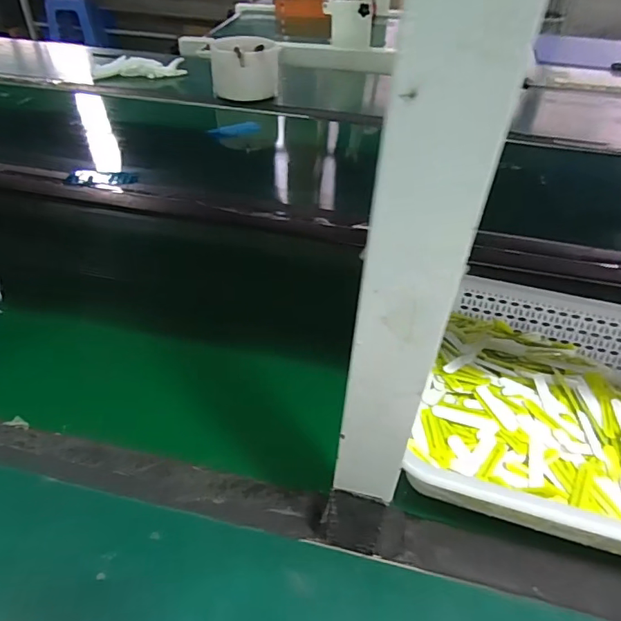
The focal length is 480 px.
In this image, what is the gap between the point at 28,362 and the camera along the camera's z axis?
65.4cm

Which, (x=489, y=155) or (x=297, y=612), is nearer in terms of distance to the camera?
(x=489, y=155)

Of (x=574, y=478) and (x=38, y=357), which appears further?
(x=38, y=357)

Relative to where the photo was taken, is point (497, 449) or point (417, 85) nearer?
point (417, 85)

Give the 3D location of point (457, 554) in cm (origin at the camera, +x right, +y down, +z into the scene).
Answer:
(12.0, 20.0, 39.0)

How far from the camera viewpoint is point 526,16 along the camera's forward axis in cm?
13.7

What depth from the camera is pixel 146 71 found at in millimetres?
1310

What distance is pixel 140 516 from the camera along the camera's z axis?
15.86 inches

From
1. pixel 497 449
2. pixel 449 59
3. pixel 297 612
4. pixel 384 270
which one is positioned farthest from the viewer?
pixel 497 449

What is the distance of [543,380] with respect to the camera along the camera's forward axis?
0.450 metres

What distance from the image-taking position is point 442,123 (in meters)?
0.161

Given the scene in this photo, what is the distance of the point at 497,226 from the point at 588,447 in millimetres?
2060

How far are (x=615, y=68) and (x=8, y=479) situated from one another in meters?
1.863

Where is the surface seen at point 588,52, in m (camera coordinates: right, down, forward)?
(0.905, -0.842, 1.554)

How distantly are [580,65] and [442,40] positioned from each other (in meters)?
1.747

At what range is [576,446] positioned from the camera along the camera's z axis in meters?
0.398

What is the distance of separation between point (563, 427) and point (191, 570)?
33.0 centimetres

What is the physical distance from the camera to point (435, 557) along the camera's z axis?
387mm

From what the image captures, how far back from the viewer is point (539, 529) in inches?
15.76

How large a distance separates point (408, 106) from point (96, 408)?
0.718 meters

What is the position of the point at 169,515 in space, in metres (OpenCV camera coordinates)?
(-0.119, 0.174, 0.404)

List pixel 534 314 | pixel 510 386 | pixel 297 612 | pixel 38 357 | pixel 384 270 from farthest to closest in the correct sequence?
pixel 38 357
pixel 534 314
pixel 510 386
pixel 297 612
pixel 384 270

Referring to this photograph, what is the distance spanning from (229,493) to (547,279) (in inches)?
23.27
